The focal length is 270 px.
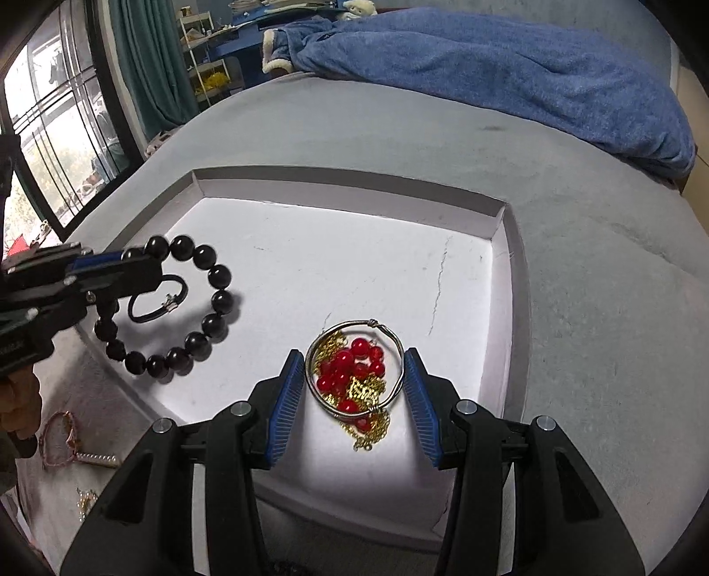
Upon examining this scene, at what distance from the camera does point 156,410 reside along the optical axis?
11.6cm

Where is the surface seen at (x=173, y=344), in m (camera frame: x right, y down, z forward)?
(-0.114, 0.034, 0.146)

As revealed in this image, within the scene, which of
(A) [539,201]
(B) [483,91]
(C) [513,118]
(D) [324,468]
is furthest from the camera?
(B) [483,91]

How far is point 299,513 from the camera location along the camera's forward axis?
0.065 metres

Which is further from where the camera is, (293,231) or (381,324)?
(293,231)

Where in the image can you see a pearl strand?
[95, 460]

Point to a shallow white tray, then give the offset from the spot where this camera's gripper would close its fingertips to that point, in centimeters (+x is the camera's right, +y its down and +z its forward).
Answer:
(354, 266), offset (0.1, -5.2, 4.2)

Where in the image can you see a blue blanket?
[509, 65]

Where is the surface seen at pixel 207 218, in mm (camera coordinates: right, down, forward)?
(-137, -69, 228)

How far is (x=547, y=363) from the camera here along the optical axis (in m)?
0.122

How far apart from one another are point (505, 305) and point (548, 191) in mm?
209

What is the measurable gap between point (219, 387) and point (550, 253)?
0.810 feet

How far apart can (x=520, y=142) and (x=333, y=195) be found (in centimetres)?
33.6

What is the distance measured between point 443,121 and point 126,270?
45.9cm

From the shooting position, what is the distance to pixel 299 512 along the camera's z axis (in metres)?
0.065

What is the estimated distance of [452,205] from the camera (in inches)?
6.68

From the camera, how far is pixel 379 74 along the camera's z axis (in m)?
0.595

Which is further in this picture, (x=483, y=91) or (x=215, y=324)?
(x=483, y=91)

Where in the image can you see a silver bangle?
(390, 336)

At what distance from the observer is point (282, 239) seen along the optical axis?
0.195 metres

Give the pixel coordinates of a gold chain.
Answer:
(368, 390)

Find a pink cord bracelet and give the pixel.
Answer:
(57, 439)

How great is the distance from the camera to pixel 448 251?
17.0 centimetres
